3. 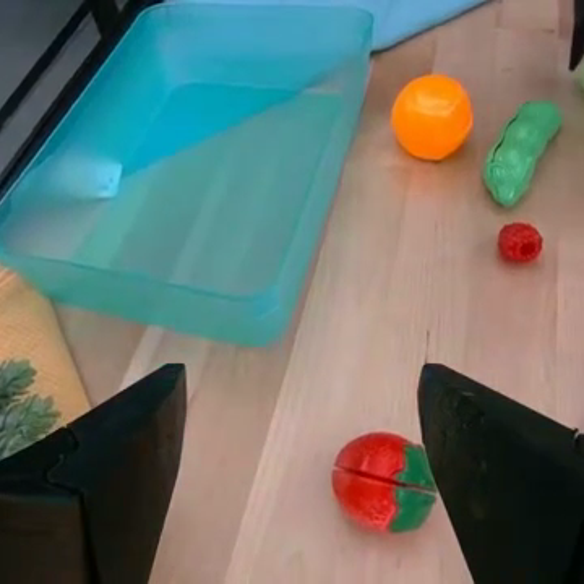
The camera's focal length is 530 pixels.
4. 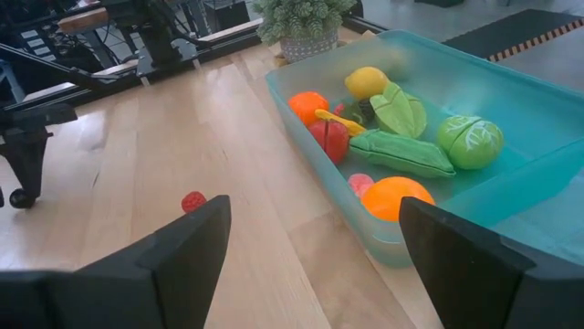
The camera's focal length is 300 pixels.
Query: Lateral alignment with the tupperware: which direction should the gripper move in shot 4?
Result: Right
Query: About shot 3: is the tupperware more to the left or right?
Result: Left
